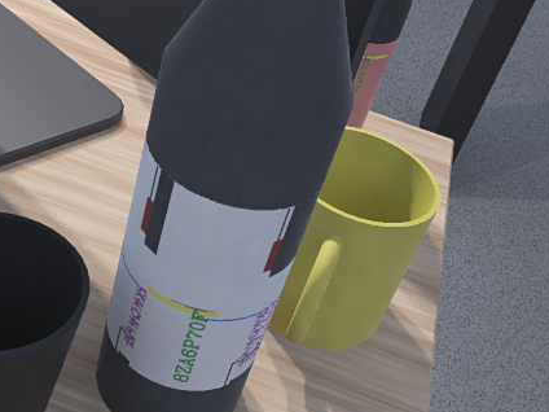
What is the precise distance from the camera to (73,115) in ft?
1.88

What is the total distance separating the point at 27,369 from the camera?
1.034 feet

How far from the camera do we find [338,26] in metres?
0.30

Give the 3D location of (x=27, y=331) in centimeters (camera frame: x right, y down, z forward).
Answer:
(-11.6, 5.9, 38.4)

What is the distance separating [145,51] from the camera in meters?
0.44

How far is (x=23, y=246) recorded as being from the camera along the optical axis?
364 mm

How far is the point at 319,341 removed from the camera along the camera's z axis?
47.8 centimetres

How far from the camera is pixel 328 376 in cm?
46.7

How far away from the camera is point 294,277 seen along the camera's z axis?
0.46m

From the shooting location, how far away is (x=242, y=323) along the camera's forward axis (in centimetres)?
36.1
